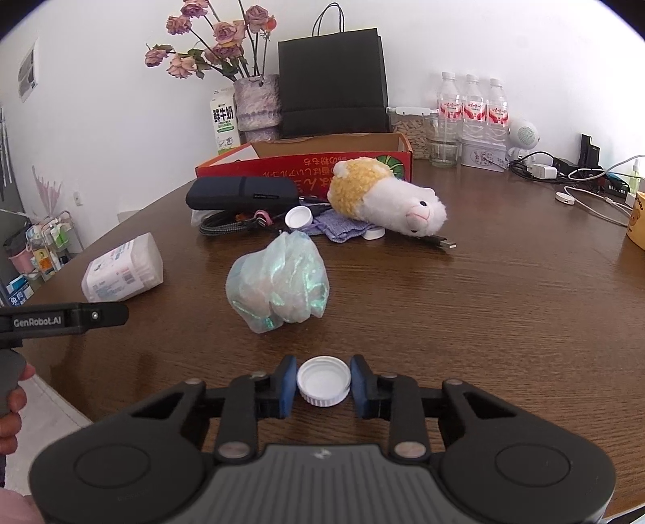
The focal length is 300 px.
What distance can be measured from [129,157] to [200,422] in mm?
1336

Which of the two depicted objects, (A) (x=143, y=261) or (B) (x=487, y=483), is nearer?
(B) (x=487, y=483)

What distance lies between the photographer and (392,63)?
0.59 m

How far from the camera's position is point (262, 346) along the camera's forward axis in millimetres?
199

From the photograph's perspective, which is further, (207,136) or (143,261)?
(207,136)

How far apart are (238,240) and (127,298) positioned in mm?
143

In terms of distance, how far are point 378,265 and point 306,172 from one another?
0.667ft

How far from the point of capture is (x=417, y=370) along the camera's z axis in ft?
0.56

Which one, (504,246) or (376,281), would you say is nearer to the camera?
(376,281)

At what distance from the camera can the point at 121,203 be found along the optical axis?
1.14m

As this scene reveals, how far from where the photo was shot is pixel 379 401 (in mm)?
94

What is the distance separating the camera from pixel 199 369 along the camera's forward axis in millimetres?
185

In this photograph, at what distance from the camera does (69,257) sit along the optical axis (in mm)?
1491

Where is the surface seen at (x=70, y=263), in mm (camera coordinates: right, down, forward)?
(-436, -49, 378)

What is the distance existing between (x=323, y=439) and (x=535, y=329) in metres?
0.17

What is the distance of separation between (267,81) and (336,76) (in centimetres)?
17.9

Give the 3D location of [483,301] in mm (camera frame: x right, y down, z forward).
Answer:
(126, 8, 213)

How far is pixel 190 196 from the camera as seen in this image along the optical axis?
12.91 inches

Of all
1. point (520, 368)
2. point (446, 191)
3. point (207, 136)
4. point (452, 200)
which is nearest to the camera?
point (520, 368)

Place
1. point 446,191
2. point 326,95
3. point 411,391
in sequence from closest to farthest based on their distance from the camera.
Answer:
point 411,391
point 446,191
point 326,95

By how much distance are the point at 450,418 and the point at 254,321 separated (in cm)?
14.6

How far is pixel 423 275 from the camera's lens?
0.25 m

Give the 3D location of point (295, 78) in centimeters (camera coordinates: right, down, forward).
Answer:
(-6.8, -51.4, 58.9)
